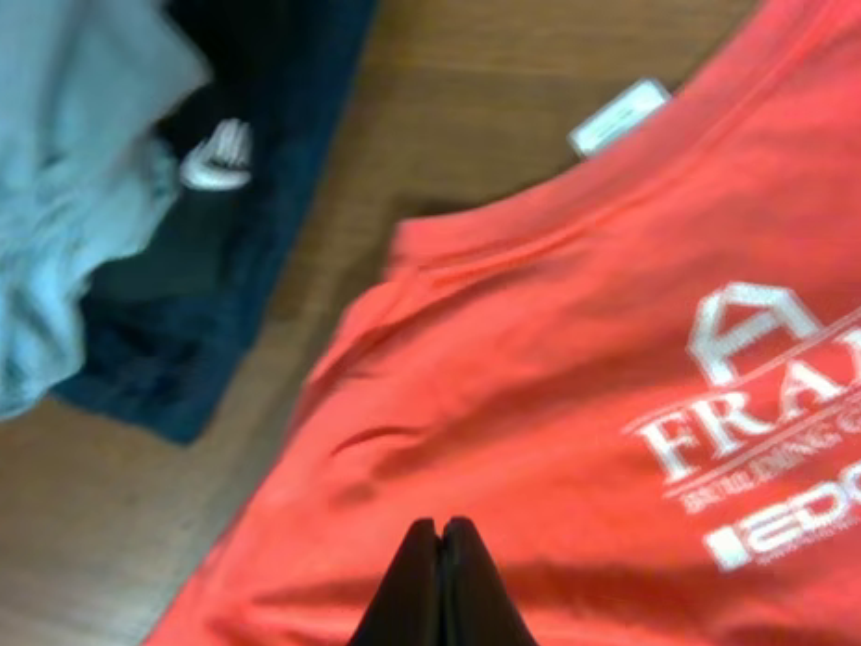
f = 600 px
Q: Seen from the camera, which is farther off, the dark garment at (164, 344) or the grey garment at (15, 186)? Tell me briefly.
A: I'd go with the dark garment.
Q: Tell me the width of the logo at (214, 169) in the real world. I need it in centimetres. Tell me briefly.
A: Roughly 2.0 centimetres.
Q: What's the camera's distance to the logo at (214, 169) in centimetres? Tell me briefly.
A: 20.8 centimetres, roughly.
